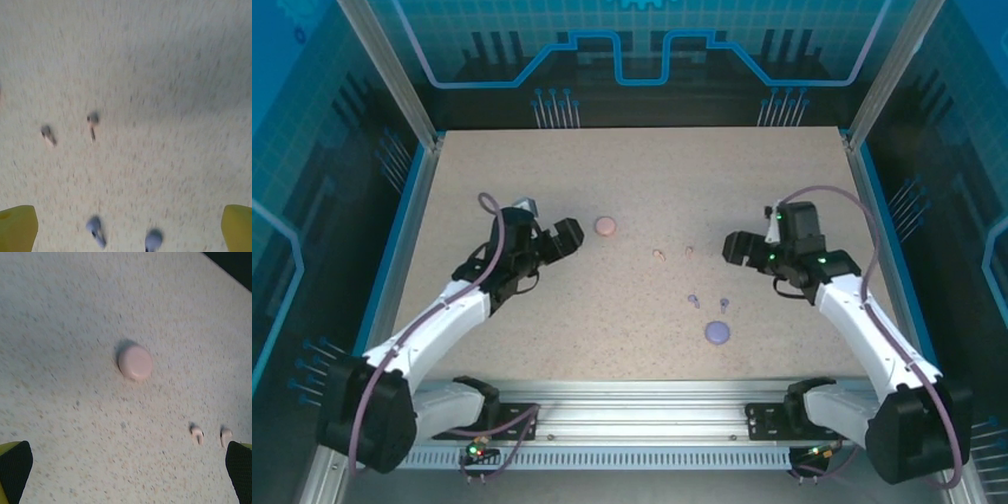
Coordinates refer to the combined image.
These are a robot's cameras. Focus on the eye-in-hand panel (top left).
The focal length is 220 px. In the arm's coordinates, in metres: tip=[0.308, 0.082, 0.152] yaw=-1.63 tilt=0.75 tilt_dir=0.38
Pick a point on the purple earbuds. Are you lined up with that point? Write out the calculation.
Purple earbuds: at (95, 231)
Going straight down, the gripper lands at: (179, 194)
Offset right in the image ≈ -0.093 m
Offset up in the image ≈ -0.041 m
Image right, in the arm's axes = (cos(yaw), sin(yaw)) = (cos(-1.63), sin(-1.63)) = (-0.059, -0.998)
Image up, in the arm's axes = (-sin(yaw), cos(yaw)) = (0.998, -0.059)
Move = offset right * image right + offset up * image up = -0.093 * (-0.059, -0.998) + (-0.041) * (0.998, -0.059) = (-0.035, 0.095) m
Target = tip + move = (0.308, 0.082) + (-0.035, 0.095) = (0.273, 0.177) m
Distance to move = sqrt((-0.035)^2 + 0.095^2) = 0.101 m
Lined up (within 0.02 m)? 0.101 >= 0.02, so no
